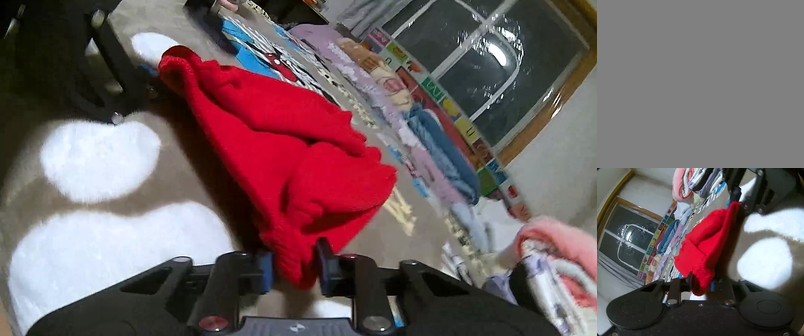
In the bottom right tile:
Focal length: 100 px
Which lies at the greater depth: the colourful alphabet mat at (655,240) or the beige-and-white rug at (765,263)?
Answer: colourful alphabet mat
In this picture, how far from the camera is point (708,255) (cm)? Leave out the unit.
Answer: 11.3
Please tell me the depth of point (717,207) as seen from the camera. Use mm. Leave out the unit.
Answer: 275
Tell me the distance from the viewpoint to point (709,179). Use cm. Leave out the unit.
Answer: 48.3
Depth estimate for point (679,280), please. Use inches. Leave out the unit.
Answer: 3.8
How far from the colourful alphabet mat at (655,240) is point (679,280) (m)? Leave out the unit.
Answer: 1.753
